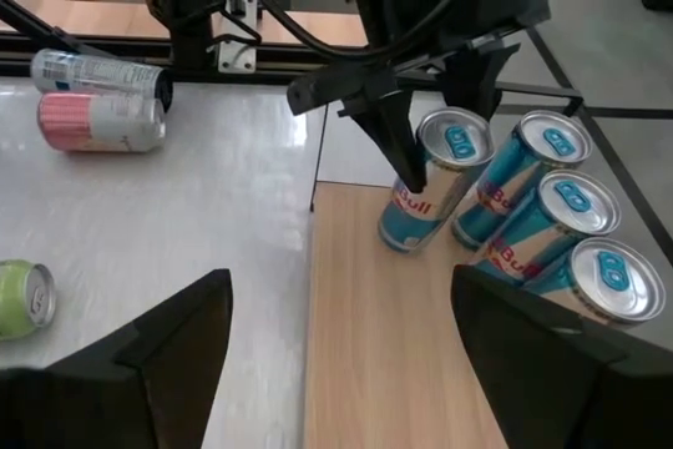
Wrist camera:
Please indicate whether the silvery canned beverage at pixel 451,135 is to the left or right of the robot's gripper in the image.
right

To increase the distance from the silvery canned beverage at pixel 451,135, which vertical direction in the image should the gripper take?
down

